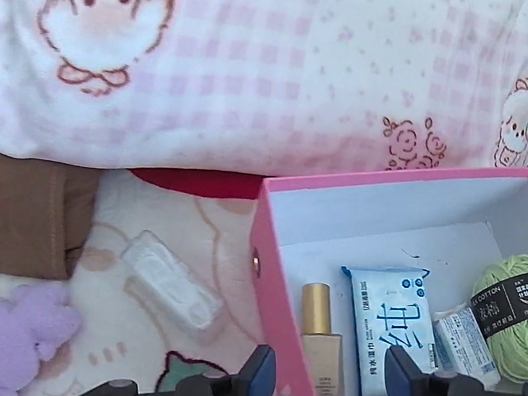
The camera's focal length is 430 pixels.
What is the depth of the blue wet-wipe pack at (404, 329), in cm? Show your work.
Physical size ~ 6.8 cm
Endpoints: (356, 336), (432, 326)
Size in the image = sqrt((432 - 356)**2 + (336 - 326)**2) = 77 px
Distance = focal length * physical size / size in the image = 430 * 6.8 / 77 = 38.0 cm
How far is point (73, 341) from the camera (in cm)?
30.3
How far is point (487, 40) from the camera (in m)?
0.403
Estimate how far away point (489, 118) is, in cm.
44.2
